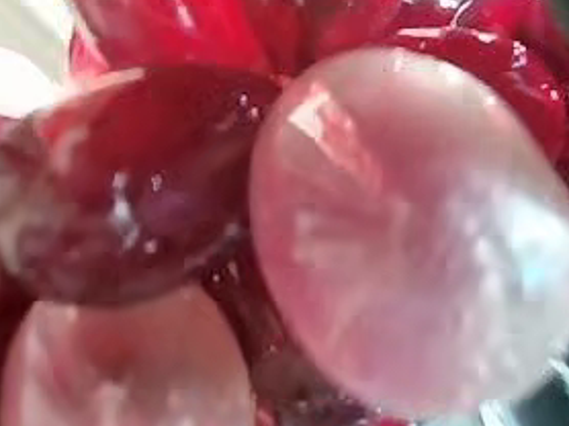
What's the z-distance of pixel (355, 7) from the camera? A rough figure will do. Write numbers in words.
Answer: Eight centimetres
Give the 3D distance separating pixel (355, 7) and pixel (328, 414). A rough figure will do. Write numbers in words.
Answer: Five centimetres
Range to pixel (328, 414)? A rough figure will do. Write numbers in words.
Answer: Eight centimetres
